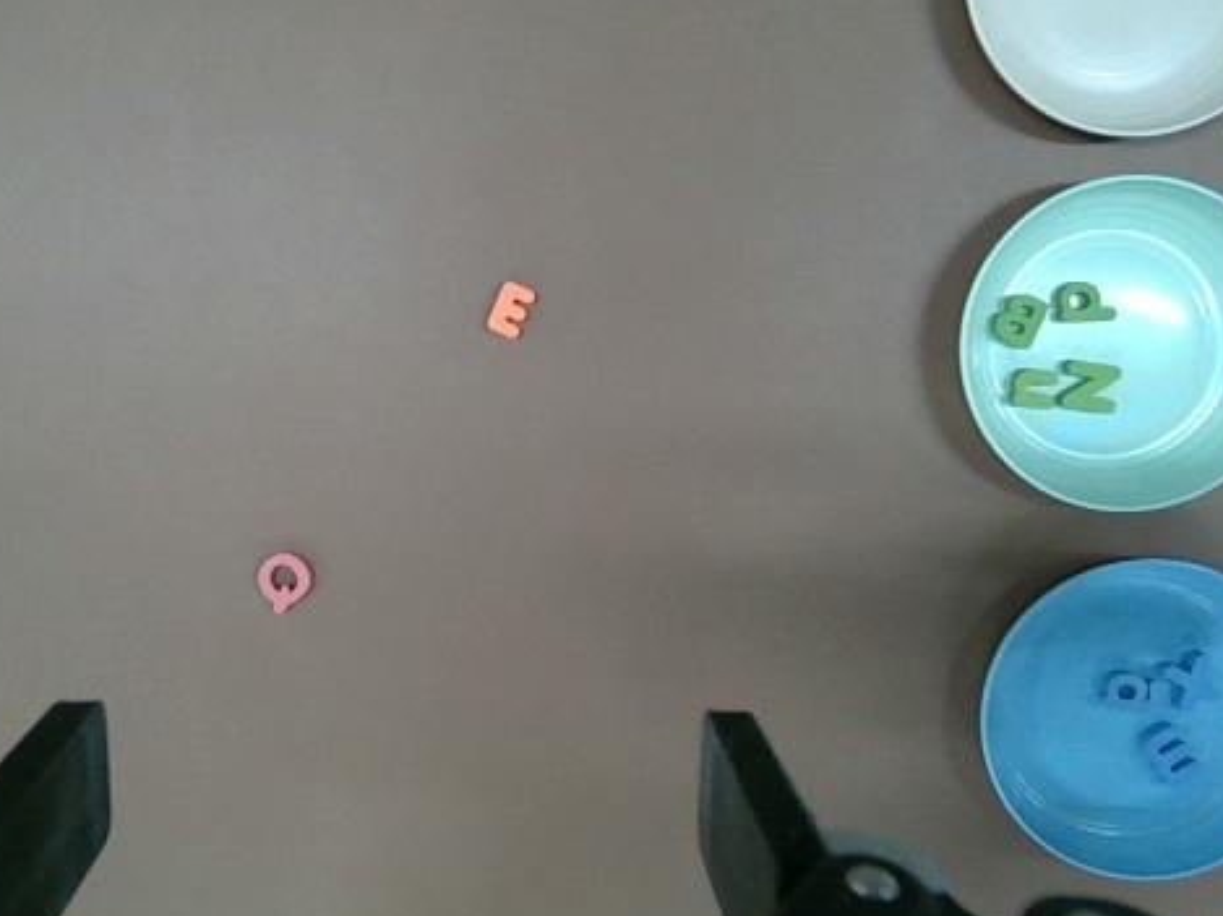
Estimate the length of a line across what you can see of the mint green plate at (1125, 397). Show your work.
Physical size ~ 19.6 cm
Opposite edges: (1127, 178), (1127, 510)
Size in pixels = 510 - 178 = 332 px
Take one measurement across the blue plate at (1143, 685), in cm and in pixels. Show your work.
Physical size ~ 19.7 cm
Opposite edges: (1138, 559), (1138, 878)
Size in pixels = 878 - 559 = 319 px
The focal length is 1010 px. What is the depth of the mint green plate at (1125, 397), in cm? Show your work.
Distance = focal length * physical size / size in pixels = 1010 * 19.6 / 332 = 59.6 cm
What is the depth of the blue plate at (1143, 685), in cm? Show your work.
Distance = focal length * physical size / size in pixels = 1010 * 19.7 / 319 = 62.4 cm
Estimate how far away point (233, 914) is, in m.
0.661
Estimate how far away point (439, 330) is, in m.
0.632
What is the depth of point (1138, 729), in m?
0.621
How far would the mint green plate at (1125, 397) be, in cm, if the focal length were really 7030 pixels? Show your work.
Distance = focal length * physical size / size in pixels = 7030 * 19.6 / 332 = 415.0 cm
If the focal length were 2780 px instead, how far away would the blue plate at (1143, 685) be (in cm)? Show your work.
Distance = focal length * physical size / size in pixels = 2780 * 19.7 / 319 = 171.7 cm
